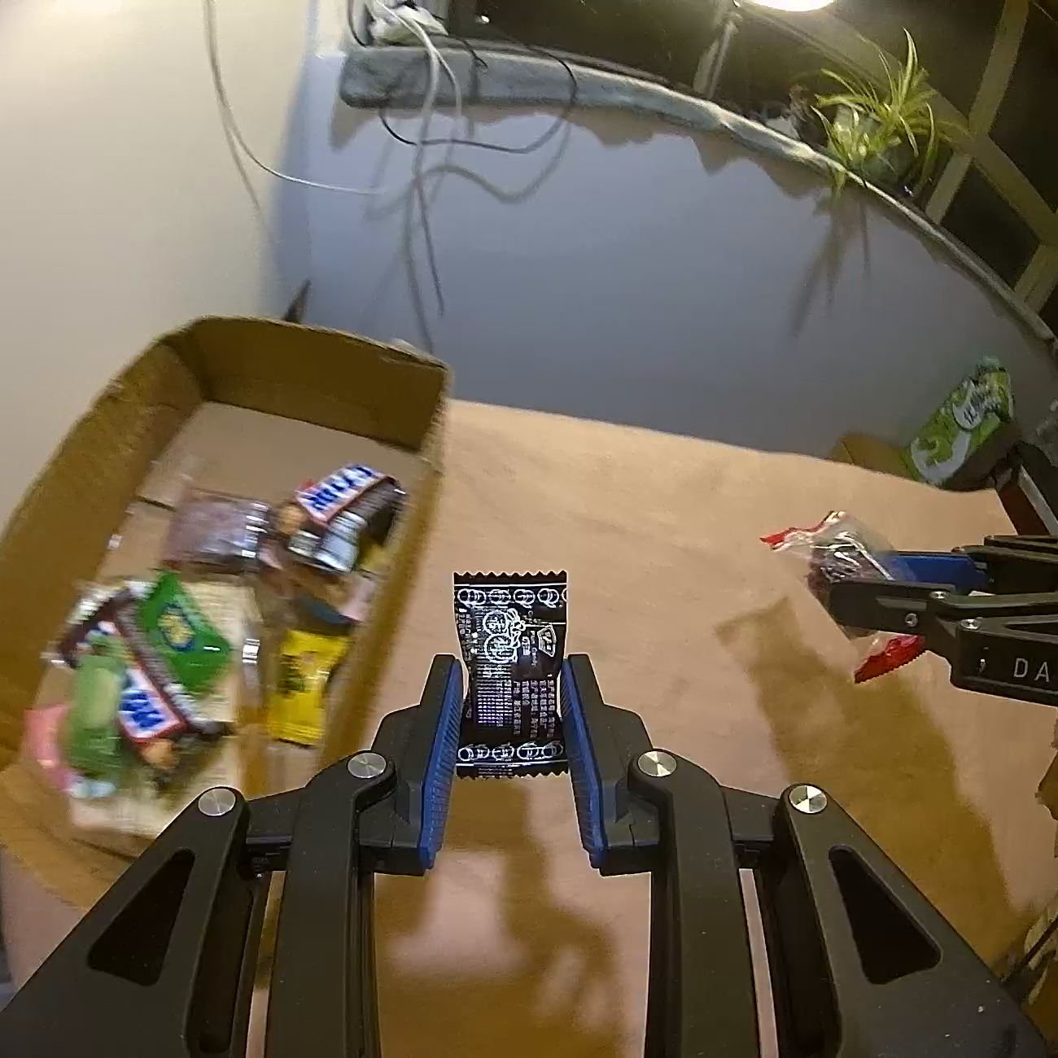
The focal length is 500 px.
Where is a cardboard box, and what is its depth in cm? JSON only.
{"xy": [408, 522], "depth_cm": 17.3}
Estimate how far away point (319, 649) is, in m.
0.186
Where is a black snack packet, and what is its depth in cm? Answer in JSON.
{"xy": [511, 652], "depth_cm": 11.7}
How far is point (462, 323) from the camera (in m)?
0.651
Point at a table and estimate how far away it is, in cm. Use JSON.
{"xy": [644, 505], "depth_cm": 26.8}
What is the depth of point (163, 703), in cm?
12.1
